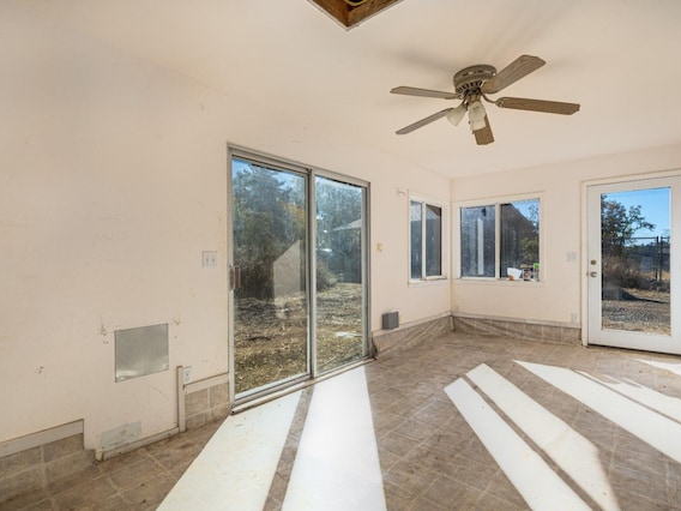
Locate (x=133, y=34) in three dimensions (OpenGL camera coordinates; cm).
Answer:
(-126, 135, -214)

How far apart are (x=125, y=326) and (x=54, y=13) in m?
1.86

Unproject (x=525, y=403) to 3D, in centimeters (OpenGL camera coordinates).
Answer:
(156, -125, -294)

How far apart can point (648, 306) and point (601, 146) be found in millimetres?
2098

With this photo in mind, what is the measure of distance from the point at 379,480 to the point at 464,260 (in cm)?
461

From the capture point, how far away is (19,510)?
1761mm

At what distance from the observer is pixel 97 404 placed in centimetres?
216

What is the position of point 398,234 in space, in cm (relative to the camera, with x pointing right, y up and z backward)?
(80, 29, -483)

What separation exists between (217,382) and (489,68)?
305 centimetres

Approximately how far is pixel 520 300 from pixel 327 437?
410 centimetres

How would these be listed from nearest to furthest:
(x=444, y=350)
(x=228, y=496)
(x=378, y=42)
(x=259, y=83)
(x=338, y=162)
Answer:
(x=228, y=496)
(x=378, y=42)
(x=259, y=83)
(x=338, y=162)
(x=444, y=350)

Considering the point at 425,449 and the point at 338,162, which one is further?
the point at 338,162

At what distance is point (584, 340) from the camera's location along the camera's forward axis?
481 cm

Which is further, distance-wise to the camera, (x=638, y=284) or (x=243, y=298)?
(x=638, y=284)

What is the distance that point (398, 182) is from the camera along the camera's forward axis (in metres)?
4.83

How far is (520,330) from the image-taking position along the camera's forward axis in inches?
209

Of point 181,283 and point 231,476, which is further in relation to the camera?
point 181,283

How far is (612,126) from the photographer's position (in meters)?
3.68

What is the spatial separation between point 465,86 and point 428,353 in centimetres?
321

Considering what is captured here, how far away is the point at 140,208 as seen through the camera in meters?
2.37

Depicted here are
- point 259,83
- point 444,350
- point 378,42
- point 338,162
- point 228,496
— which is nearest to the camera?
point 228,496

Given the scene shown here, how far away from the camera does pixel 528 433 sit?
96.2 inches

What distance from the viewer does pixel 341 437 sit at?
2.42 meters
